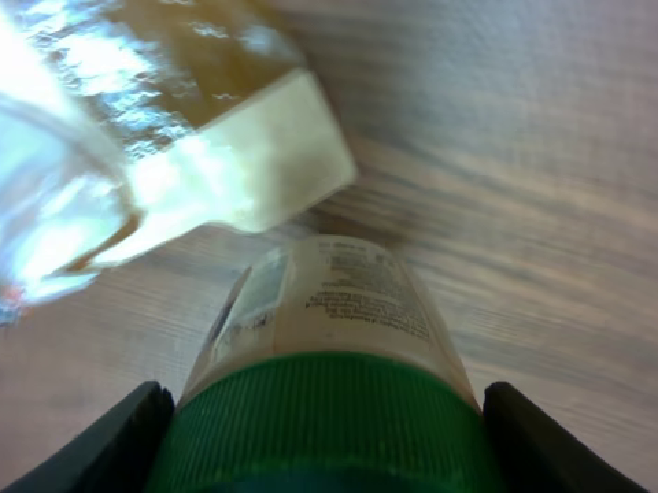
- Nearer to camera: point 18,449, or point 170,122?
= point 170,122
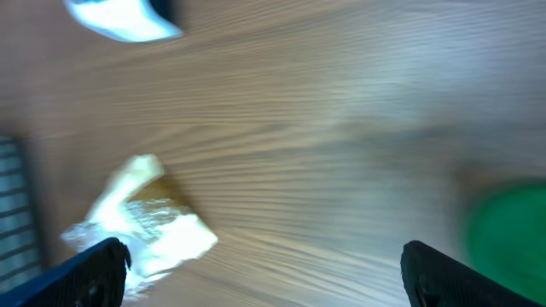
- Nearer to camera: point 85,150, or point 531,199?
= point 531,199
